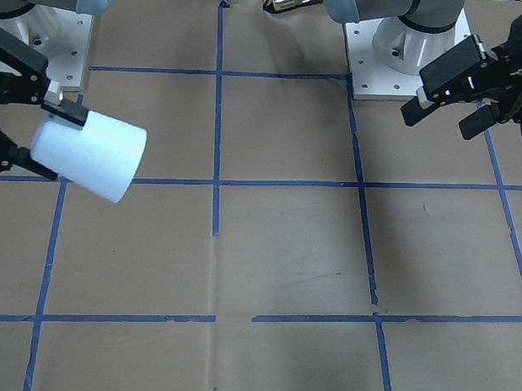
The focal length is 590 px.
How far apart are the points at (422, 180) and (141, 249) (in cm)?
47.9
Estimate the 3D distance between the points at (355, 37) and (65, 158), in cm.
78.5
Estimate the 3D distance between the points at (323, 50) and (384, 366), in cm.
62.2
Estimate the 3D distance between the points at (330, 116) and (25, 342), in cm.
62.4
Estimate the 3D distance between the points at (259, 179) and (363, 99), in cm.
26.3
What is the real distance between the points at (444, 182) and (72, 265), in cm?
61.9
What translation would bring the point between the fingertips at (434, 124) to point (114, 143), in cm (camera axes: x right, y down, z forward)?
-30.5, 3.2, -8.0
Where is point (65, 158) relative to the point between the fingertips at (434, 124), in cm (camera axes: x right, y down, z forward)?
-34.6, 4.6, -8.7
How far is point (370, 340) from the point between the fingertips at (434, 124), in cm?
36.3
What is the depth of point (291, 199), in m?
0.958
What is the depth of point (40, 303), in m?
0.855
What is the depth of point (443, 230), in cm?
94.3
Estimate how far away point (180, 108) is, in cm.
104.0
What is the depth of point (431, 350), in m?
0.842
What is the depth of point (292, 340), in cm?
83.9
